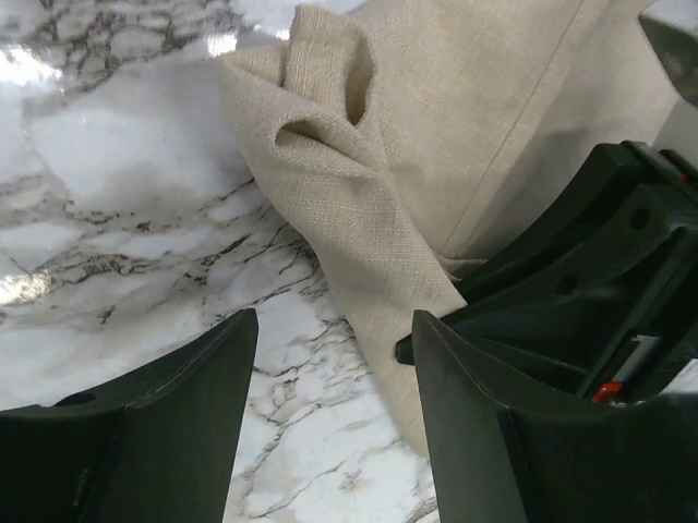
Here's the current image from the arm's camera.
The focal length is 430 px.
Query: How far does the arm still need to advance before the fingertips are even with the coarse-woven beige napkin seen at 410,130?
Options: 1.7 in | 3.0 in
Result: 3.0 in
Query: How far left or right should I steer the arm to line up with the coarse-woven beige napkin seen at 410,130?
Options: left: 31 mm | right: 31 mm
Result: right: 31 mm
